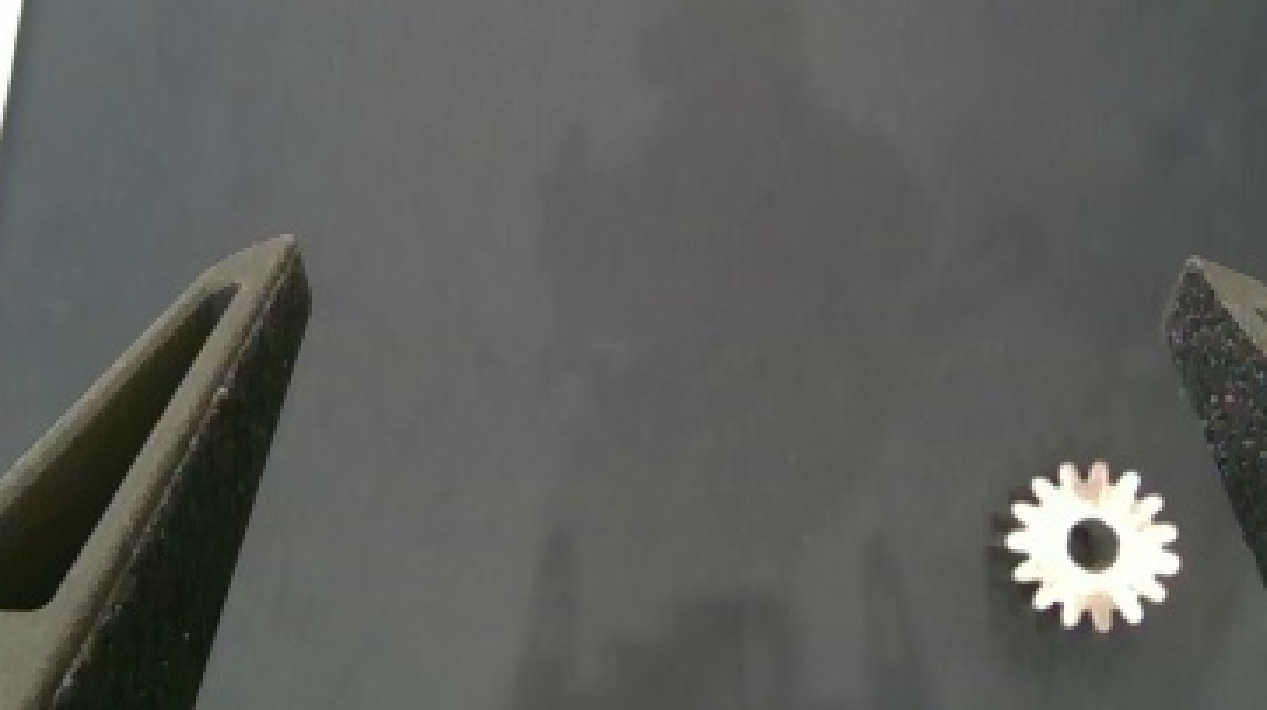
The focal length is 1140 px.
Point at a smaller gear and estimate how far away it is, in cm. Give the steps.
Position in the image: (1090, 536)
Edges: (1035, 480), (1139, 602)
Span in pixels = √((1139 − 1035)² + (602 − 480)²) = 160 px
True span ≈ 5.1 cm
Distance from the camera = focal length × true span ÷ span in pixels = 1140 × 5.1 ÷ 160 = 36.3 cm
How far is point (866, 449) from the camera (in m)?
0.391
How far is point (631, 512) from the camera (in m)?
0.392
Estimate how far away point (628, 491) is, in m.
0.394
